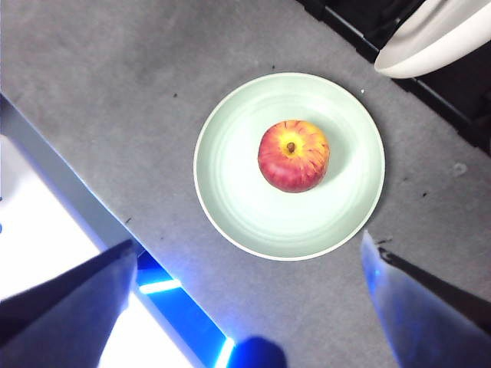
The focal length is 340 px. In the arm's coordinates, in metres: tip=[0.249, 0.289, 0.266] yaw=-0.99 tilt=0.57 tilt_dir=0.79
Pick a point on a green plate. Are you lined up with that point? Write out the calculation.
Green plate: pixel (273, 224)
Spot straight below the gripper: (278, 247)
Gap right in the picture: about -0.005 m
Gap up in the picture: about 0.025 m
Picture right, in the arm's axes = (cos(yaw), sin(yaw)) = (cos(-0.99), sin(-0.99)) = (0.549, -0.836)
Picture up, in the arm's axes = (-sin(yaw), cos(yaw)) = (0.836, 0.549)
Move = gap right * picture right + gap up * picture up = -0.005 * (0.549, -0.836) + 0.025 * (0.836, 0.549) = (0.018, 0.018) m
Target = tip + move = (0.249, 0.289) + (0.018, 0.018) = (0.267, 0.307) m
Length of the move = sqrt(0.018^2 + 0.018^2) = 0.025 m
Lined up (within 0.02 m)? 0.025 >= 0.02, so no
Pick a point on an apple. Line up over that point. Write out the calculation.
Apple: pixel (294, 147)
Spot straight below the gripper: (278, 247)
Gap right in the picture: about 0.018 m
Gap up in the picture: about 0.092 m
Picture right, in the arm's axes = (cos(yaw), sin(yaw)) = (cos(-0.99), sin(-0.99)) = (0.549, -0.836)
Picture up, in the arm's axes = (-sin(yaw), cos(yaw)) = (0.836, 0.549)
Move = gap right * picture right + gap up * picture up = 0.018 * (0.549, -0.836) + 0.092 * (0.836, 0.549) = (0.087, 0.035) m
Target = tip + move = (0.249, 0.289) + (0.087, 0.035) = (0.336, 0.324) m
Length of the move = sqrt(0.087^2 + 0.035^2) = 0.094 m
Lined up already (within 0.02 m)? 0.094 >= 0.02, so no
